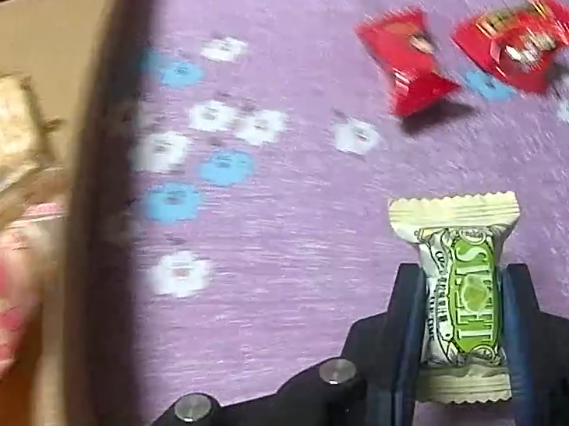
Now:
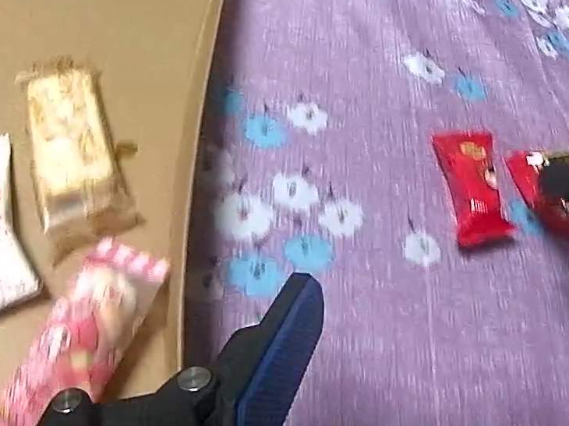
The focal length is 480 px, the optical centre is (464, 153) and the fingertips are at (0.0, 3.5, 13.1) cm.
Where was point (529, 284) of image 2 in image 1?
[501, 152]
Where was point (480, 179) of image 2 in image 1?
[410, 49]
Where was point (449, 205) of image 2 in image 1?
[384, 87]
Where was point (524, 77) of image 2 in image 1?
out of view
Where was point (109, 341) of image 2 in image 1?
[23, 285]
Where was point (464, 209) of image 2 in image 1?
[396, 83]
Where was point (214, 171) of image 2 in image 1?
[132, 121]
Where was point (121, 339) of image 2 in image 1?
[37, 282]
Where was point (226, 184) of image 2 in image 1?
[143, 128]
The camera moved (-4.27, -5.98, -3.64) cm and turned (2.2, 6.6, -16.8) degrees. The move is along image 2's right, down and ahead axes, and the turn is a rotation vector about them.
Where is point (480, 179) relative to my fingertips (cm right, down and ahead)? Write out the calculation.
In image 1: (410, 49)
Lens distortion: small
Corrected for the turn = (410, 49) rotated by (-2.2, -6.6, 16.8) degrees = (385, 47)
Disparity in y = 47 - 179 = -132 px
Pixels from centre = 47 - 153 = -106 px
Depth = (focal length · move down - pixels from centre · move ahead) / disparity = (480 · (-5.98) - (-106) · (-3.64)) / (-132) = (-2870.4 - 385.84) / (-132) = -3256.24 / (-132) = 24.7 cm
Right of the camera = (x - centre x) · depth / focal length = (480 - 464) · 24.7 / 480 = 0.8 cm
Down from the camera = (y - centre y) · depth / focal length = (179 - 153) · 24.7 / 480 = 1.3 cm
From the fingertips = (right, down, depth) - fingertips = (0.8, 1.3, 24.7) - (0.0, 3.5, 13.1) = (0.8, -2.2, 11.6) cm
Between the fingers? no
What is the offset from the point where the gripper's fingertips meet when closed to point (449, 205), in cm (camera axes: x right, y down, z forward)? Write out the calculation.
In image 1: (384, 87)
Lens distortion: small
Corrected for the turn = (384, 87) rotated by (-2.2, -6.6, 16.8) degrees = (348, 75)
Disparity in y = 75 - 205 = -130 px
Pixels from centre = 75 - 153 = -78 px
Depth = (focal length · move down - pixels from centre · move ahead) / disparity = (480 · (-5.98) - (-78) · (-3.64)) / (-130) = (-2870.4 - 283.92) / (-130) = -3154.32 / (-130) = 24.3 cm
Right of the camera = (x - centre x) · depth / focal length = (449 - 464) · 24.3 / 480 = -0.8 cm
Down from the camera = (y - centre y) · depth / focal length = (205 - 153) · 24.3 / 480 = 2.6 cm
From the fingertips = (right, down, depth) - fingertips = (-0.8, 2.6, 24.3) - (0.0, 3.5, 13.1) = (-0.8, -0.9, 11.2) cm
Between the fingers? no
